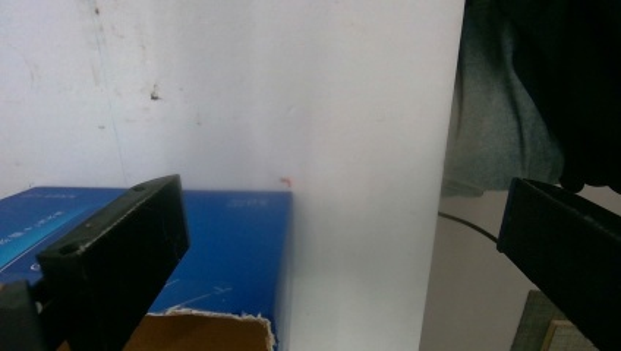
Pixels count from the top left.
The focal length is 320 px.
Prompt: Quick one: the box @ (227,249) or the surface at (407,63), which is farther out from the camera? Tell me briefly.
Response: The surface at (407,63), I'd say.

Prompt: The surface at (69,27): less than 46 cm from camera? Answer yes or no.
Response: yes

Prompt: Could you check if the surface at (277,271) is closer to the camera than 30 cm? Answer yes or no.
Response: yes

